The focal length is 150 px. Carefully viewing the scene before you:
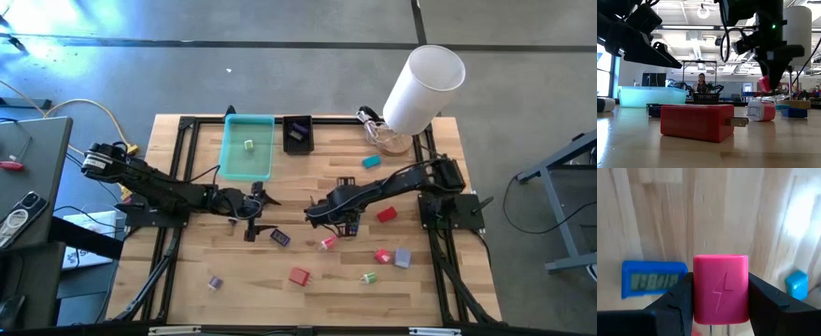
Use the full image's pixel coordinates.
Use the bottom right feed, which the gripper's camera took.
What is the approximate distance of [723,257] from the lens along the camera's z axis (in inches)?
3.34

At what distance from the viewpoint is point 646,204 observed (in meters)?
0.127

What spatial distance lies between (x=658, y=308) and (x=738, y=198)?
5.33 inches

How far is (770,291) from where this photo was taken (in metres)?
0.074

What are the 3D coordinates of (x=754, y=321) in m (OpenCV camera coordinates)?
(0.025, 0.038, 0.082)

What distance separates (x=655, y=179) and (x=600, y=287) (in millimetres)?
114

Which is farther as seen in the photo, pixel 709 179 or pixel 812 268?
pixel 812 268

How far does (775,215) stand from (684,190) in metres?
0.120

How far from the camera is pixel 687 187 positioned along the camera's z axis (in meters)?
0.133

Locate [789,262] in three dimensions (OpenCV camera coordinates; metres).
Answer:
(0.131, 0.017, 0.246)

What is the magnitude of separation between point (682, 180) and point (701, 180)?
0.057ft

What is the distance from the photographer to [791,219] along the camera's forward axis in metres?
0.202

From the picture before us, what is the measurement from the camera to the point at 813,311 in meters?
0.044

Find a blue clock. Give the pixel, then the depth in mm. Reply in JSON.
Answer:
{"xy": [652, 279], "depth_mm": 145}

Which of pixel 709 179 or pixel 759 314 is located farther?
pixel 709 179

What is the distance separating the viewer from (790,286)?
254mm

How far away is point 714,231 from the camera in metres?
0.165

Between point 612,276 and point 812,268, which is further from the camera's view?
point 812,268
